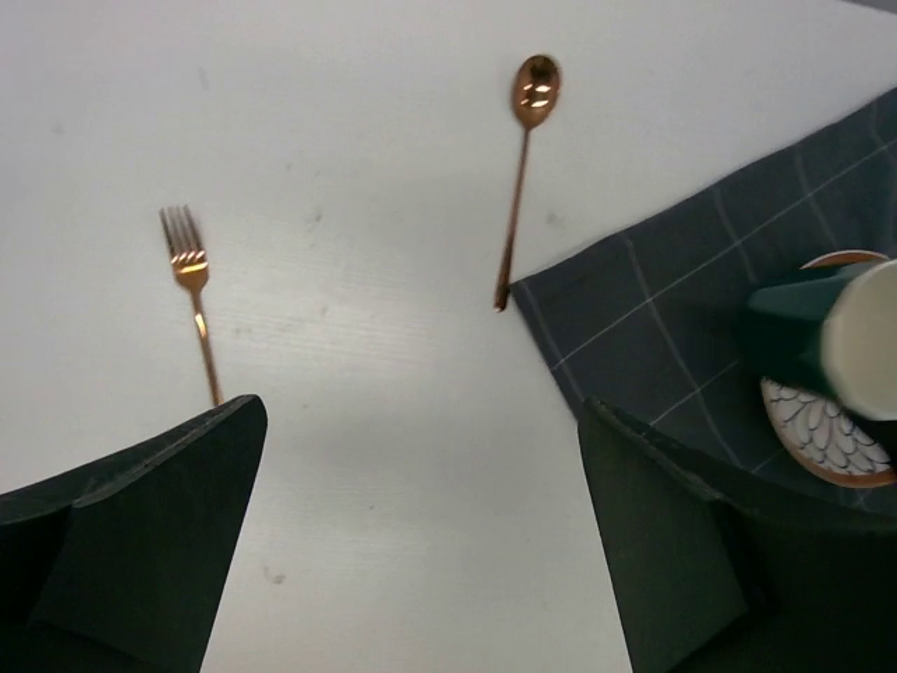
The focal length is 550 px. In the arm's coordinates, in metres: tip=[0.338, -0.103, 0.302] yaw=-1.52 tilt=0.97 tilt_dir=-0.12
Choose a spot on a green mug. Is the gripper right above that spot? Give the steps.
Green mug: pixel (848, 356)
Where the gripper would land: (352, 390)
Error right in the picture ≈ 0.259 m
Error up in the picture ≈ 0.021 m
Picture right, in the arm's axes = (cos(yaw), sin(yaw)) = (cos(-1.52), sin(-1.52)) = (0.051, -0.999)
Picture up, in the arm's axes = (-sin(yaw), cos(yaw)) = (0.999, 0.051)
Move = error right * picture right + error up * picture up = 0.259 * (0.051, -0.999) + 0.021 * (0.999, 0.051) = (0.034, -0.258) m
Goal = tip + move = (0.338, -0.103) + (0.034, -0.258) = (0.372, -0.361) m
Length of the move = sqrt(0.034^2 + (-0.258)^2) = 0.260 m
Lined up (within 0.02 m)? 0.260 >= 0.02, so no
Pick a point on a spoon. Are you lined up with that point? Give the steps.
Spoon: pixel (537, 83)
Where the gripper would land: (352, 390)
Error right in the picture ≈ 0.141 m
Error up in the picture ≈ 0.246 m
Picture right, in the arm's axes = (cos(yaw), sin(yaw)) = (cos(-1.52), sin(-1.52)) = (0.051, -0.999)
Picture up, in the arm's axes = (-sin(yaw), cos(yaw)) = (0.999, 0.051)
Move = error right * picture right + error up * picture up = 0.141 * (0.051, -0.999) + 0.246 * (0.999, 0.051) = (0.253, -0.128) m
Goal = tip + move = (0.338, -0.103) + (0.253, -0.128) = (0.591, -0.231) m
Length of the move = sqrt(0.253^2 + (-0.128)^2) = 0.284 m
Lined up (within 0.02 m)? 0.284 >= 0.02, so no
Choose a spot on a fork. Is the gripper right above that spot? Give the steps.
Fork: pixel (182, 234)
Where the gripper would land: (352, 390)
Error right in the picture ≈ -0.125 m
Error up in the picture ≈ 0.114 m
Picture right, in the arm's axes = (cos(yaw), sin(yaw)) = (cos(-1.52), sin(-1.52)) = (0.051, -0.999)
Picture up, in the arm's axes = (-sin(yaw), cos(yaw)) = (0.999, 0.051)
Move = error right * picture right + error up * picture up = -0.125 * (0.051, -0.999) + 0.114 * (0.999, 0.051) = (0.108, 0.131) m
Goal = tip + move = (0.338, -0.103) + (0.108, 0.131) = (0.446, 0.028) m
Length of the move = sqrt(0.108^2 + 0.131^2) = 0.170 m
Lined up (within 0.02 m)? 0.170 >= 0.02, so no
